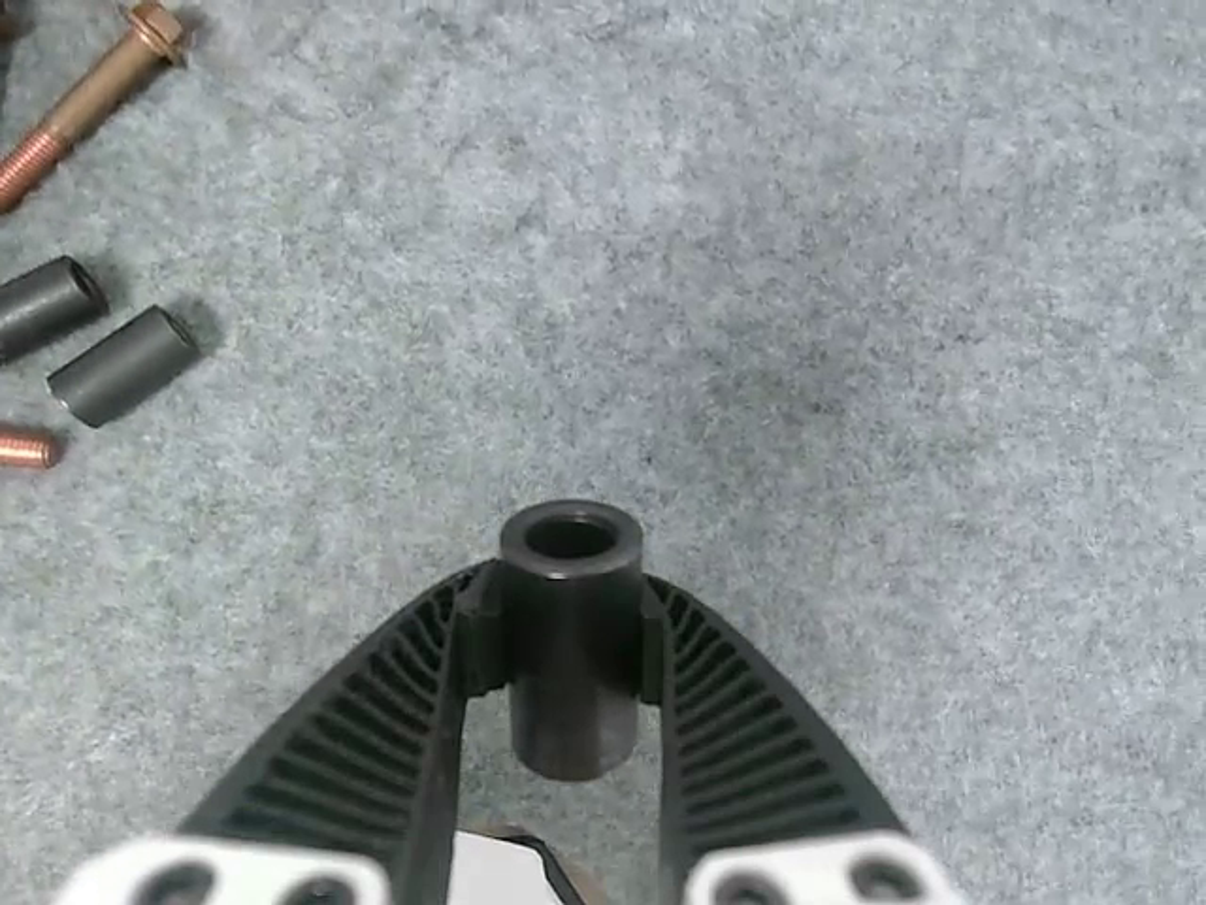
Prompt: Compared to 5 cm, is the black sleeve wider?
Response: Nope

